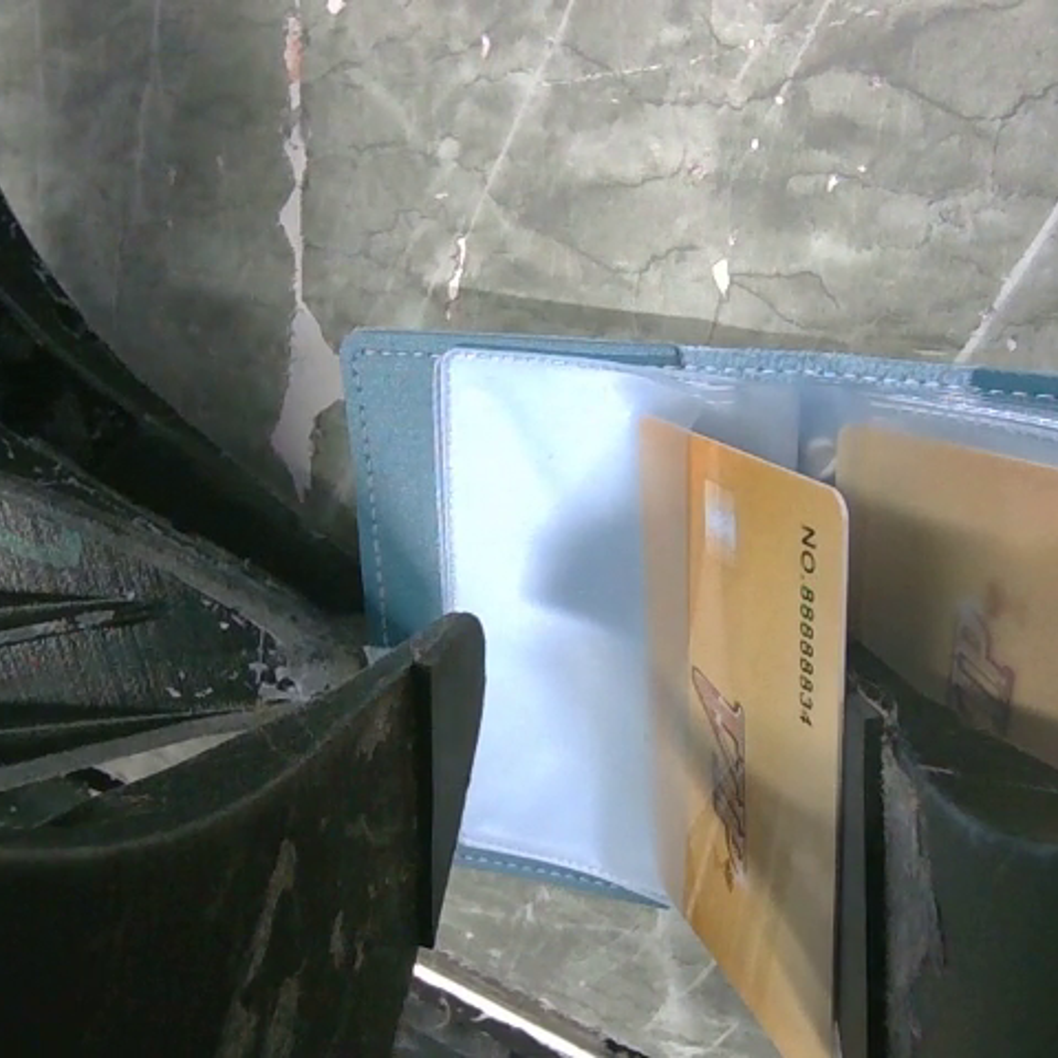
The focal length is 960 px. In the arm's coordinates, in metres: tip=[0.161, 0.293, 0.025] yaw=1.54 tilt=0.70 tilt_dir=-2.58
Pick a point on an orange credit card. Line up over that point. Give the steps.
Orange credit card: at (759, 706)
Spot straight below the gripper: (648, 634)
Error right in the picture ≈ 0.025 m
Error up in the picture ≈ 0.002 m
Picture right, in the arm's axes = (cos(yaw), sin(yaw)) = (cos(1.54), sin(1.54)) = (0.031, 1.000)
Picture up, in the arm's axes = (-sin(yaw), cos(yaw)) = (-1.000, 0.031)
Move = error right × picture right + error up × picture up = 0.025 × (0.031, 1.000) + 0.002 × (-1.000, 0.031) = (-0.001, 0.025) m
Goal = tip + move = (0.161, 0.293) + (-0.001, 0.025) = (0.160, 0.318) m
Distance to move = √((-0.001)² + 0.025²) = 0.025 m
Lined up before moving (within 0.02 m)? 0.025 ≥ 0.02, so no
